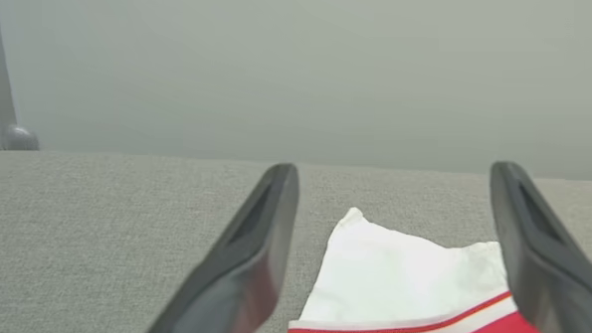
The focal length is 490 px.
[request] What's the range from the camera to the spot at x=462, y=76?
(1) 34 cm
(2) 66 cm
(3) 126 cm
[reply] 2
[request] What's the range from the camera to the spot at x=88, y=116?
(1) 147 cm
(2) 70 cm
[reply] 2
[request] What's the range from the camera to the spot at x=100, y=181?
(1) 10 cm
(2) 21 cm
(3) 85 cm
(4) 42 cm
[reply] 4
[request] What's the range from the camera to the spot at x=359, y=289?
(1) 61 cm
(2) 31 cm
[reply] 2
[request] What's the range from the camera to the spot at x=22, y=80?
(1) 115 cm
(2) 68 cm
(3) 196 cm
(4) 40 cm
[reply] 2
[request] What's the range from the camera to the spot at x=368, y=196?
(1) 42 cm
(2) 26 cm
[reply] 1
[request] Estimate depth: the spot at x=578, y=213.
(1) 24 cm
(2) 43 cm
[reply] 2
